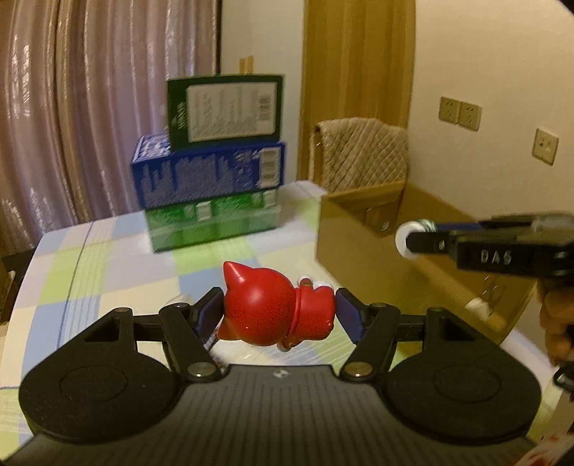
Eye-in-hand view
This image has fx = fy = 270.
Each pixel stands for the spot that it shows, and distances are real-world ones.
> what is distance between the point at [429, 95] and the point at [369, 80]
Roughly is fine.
It comes to 27 centimeters.
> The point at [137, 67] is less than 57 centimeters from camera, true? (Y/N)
N
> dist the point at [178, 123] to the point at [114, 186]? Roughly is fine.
It's about 113 centimeters.
